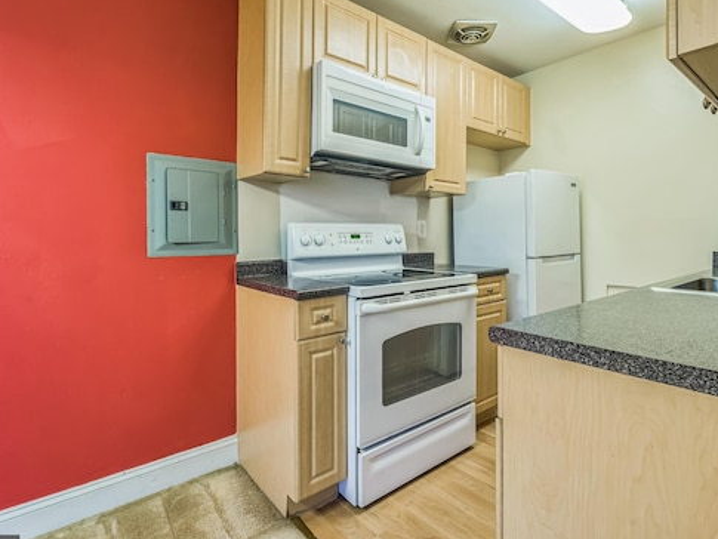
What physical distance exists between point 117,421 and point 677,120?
3.38 metres

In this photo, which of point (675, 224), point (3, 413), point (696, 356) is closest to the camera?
point (696, 356)

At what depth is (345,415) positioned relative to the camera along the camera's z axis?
5.77 ft

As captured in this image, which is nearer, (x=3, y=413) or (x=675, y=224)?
(x=3, y=413)

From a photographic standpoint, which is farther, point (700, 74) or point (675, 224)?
point (675, 224)

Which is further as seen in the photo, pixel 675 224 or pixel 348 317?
pixel 675 224

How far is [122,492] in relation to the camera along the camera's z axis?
1875 millimetres

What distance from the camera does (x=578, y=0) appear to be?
1.94 m

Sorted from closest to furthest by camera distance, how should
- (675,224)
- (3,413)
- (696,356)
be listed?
(696,356) < (3,413) < (675,224)

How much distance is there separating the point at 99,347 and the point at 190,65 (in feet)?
4.29

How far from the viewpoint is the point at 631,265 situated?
8.51 feet

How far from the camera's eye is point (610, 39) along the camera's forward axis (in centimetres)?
254

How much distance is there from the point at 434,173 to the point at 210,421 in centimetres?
180

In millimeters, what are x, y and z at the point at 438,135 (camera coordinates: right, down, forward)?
(499, -828, 2465)

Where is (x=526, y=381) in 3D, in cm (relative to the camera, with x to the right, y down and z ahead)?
(34, 23, 82)

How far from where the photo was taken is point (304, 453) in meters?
1.67

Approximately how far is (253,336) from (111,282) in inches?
24.6

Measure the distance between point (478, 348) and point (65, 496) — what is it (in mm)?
1990

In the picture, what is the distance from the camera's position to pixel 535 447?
0.81 meters

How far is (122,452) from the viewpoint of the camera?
1879 millimetres

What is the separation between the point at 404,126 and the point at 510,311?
1.33 metres

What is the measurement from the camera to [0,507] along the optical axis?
1.66 meters

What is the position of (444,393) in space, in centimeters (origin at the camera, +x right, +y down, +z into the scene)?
(43, 60, 202)
